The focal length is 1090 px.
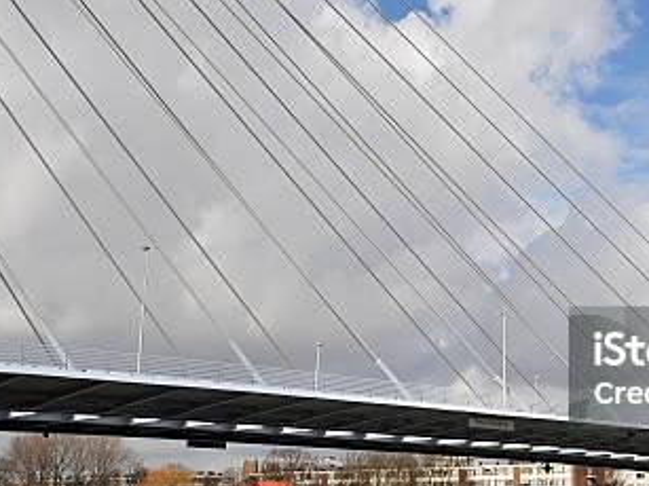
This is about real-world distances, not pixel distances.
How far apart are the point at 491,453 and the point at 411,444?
22.6 feet

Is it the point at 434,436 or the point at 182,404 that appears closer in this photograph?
the point at 182,404

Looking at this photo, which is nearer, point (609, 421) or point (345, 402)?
point (345, 402)

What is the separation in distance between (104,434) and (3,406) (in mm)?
5329

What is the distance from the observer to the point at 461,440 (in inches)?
2152

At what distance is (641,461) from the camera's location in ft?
224

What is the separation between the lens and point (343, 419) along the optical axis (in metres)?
47.4

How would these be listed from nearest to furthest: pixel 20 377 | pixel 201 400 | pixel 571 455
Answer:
1. pixel 20 377
2. pixel 201 400
3. pixel 571 455

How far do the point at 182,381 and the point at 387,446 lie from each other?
18.5m

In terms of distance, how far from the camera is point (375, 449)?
52.1 metres

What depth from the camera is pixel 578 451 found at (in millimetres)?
62031

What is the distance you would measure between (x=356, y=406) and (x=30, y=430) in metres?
12.5

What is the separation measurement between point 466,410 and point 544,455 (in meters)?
18.7

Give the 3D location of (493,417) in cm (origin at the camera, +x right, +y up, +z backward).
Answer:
(742, -768, -4734)

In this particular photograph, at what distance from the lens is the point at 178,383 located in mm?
36959

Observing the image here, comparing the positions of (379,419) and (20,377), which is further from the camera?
(379,419)

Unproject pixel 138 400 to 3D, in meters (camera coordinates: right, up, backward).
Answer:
(-6.65, -5.71, -40.50)

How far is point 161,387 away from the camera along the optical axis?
3719 cm

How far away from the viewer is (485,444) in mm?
57355

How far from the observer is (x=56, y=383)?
35944 mm

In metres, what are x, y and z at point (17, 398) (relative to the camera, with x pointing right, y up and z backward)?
(-10.52, -5.39, -39.32)

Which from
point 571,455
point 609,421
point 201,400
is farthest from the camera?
point 571,455

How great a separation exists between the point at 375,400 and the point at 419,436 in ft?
38.9
